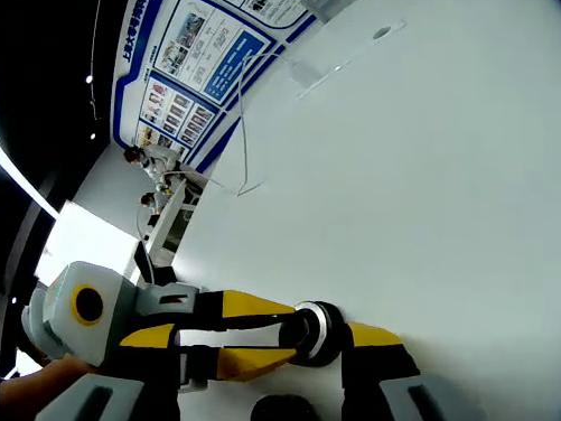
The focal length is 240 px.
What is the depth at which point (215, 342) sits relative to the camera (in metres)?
0.233

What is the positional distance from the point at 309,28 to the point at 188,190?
6.176 feet

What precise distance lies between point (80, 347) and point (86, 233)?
4450 mm

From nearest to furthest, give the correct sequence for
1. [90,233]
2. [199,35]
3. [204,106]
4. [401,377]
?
[401,377] < [199,35] < [204,106] < [90,233]

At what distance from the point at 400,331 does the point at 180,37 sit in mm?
2683

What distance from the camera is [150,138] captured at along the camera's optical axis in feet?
10.752

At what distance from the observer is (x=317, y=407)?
0.105 metres

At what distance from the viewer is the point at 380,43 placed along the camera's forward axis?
274 mm

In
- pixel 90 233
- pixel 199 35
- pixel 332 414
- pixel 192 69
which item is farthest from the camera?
pixel 90 233

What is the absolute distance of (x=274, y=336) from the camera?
169 millimetres

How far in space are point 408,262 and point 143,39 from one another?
2953mm

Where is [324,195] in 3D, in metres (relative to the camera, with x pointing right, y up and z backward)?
(0.040, 0.014, -0.216)

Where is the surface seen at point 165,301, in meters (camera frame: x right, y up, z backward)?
(-0.085, -0.068, -0.152)

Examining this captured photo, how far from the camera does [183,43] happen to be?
1.834 meters

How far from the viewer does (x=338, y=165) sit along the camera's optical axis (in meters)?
0.221

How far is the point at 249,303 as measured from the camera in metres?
0.138

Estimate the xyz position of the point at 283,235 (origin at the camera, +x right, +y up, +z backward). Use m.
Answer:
(0.003, -0.025, -0.237)

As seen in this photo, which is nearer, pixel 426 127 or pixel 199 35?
pixel 426 127

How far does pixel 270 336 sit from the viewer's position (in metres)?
0.173

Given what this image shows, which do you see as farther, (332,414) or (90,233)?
(90,233)

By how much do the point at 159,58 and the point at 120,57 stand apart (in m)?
0.640

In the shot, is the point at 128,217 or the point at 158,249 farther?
the point at 128,217

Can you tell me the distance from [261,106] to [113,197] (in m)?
4.078
